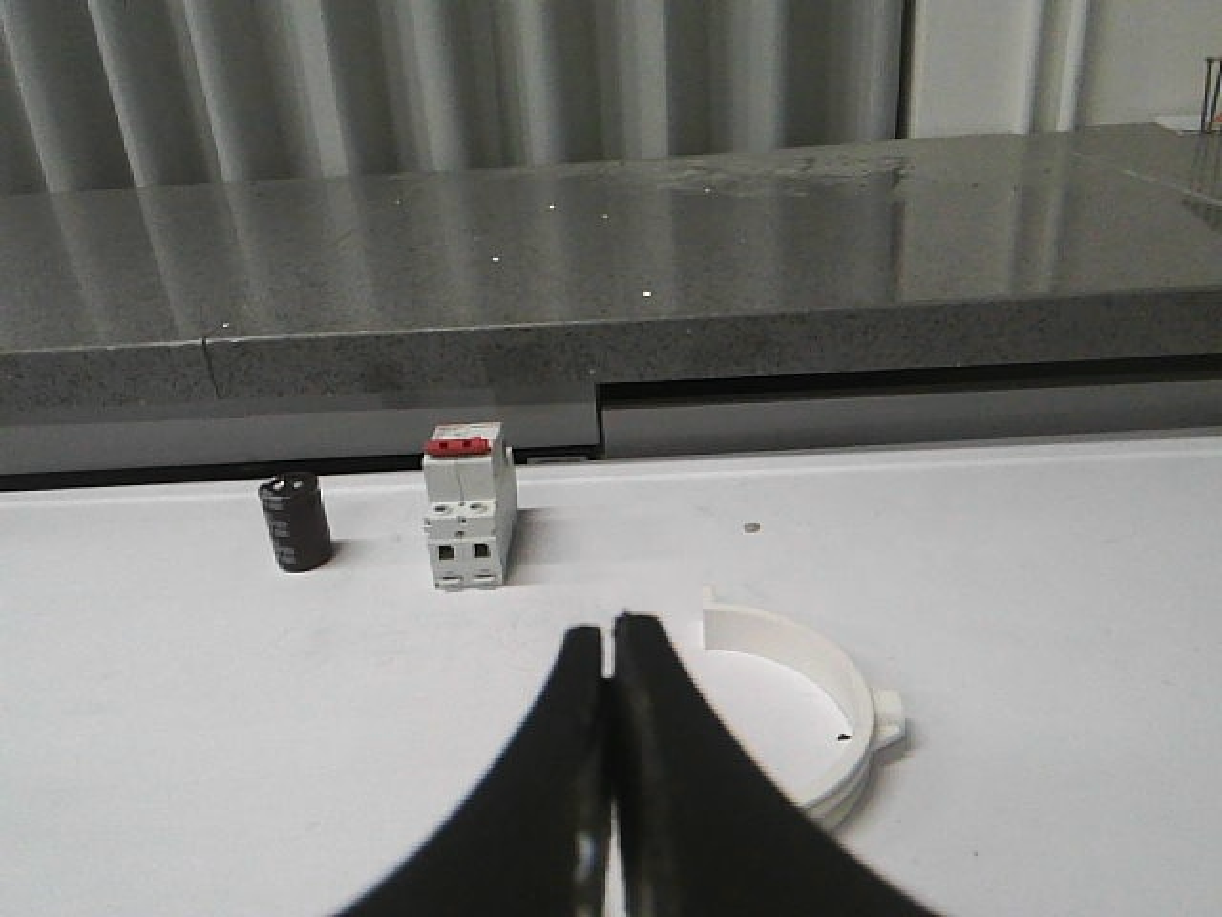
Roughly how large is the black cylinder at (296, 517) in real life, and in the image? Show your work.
True size ≈ 5.3 cm
Edge pixels: (285, 473), (309, 570)
Apparent size = √((309 - 285)² + (570 - 473)²) = 100 px
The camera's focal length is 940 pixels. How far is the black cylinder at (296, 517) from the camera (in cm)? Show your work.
Depth = focal length · true size / apparent size = 940 · 5.3 / 100 = 49.8 cm
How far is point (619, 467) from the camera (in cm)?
58.7
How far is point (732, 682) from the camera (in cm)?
40.2
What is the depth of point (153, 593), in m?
0.49
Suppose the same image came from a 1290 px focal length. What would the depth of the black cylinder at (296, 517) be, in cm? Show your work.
Depth = focal length · true size / apparent size = 1290 · 5.3 / 100 = 68.4 cm
